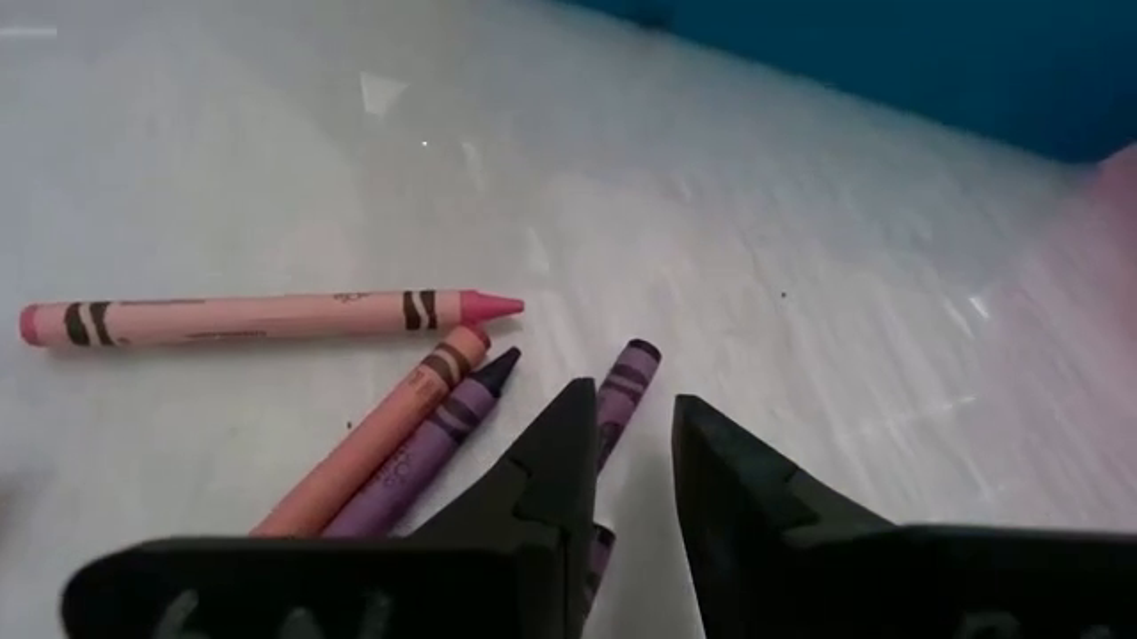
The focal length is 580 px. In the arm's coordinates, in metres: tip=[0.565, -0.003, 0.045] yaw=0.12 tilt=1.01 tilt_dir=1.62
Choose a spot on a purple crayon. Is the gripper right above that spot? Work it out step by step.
Purple crayon: pixel (622, 382)
Going straight down, the gripper lands at: (628, 421)
Gap right in the picture ≈ -0.001 m
Gap up in the picture ≈ 0.008 m
Picture right, in the arm's axes = (cos(yaw), sin(yaw)) = (cos(0.12), sin(0.12)) = (0.993, 0.120)
Picture up, in the arm's axes = (-sin(yaw), cos(yaw)) = (-0.120, 0.993)
Move = gap right * picture right + gap up * picture up = -0.001 * (0.993, 0.120) + 0.008 * (-0.120, 0.993) = (-0.002, 0.008) m
Target = tip + move = (0.565, -0.003) + (-0.002, 0.008) = (0.563, 0.005) m
Length of the move = sqrt((-0.002)^2 + 0.008^2) = 0.008 m
Lined up (within 0.02 m)? 0.008 < 0.02, so yes
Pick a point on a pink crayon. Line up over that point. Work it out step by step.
Pink crayon: pixel (267, 320)
Going straight down, the gripper lands at: (628, 421)
Gap right in the picture ≈ -0.067 m
Gap up in the picture ≈ 0.012 m
Picture right, in the arm's axes = (cos(yaw), sin(yaw)) = (cos(0.12), sin(0.12)) = (0.993, 0.120)
Picture up, in the arm's axes = (-sin(yaw), cos(yaw)) = (-0.120, 0.993)
Move = gap right * picture right + gap up * picture up = -0.067 * (0.993, 0.120) + 0.012 * (-0.120, 0.993) = (-0.068, 0.004) m
Target = tip + move = (0.565, -0.003) + (-0.068, 0.004) = (0.497, 0.001) m
Length of the move = sqrt((-0.068)^2 + 0.004^2) = 0.068 m
Lined up already (within 0.02 m)? 0.068 >= 0.02, so no
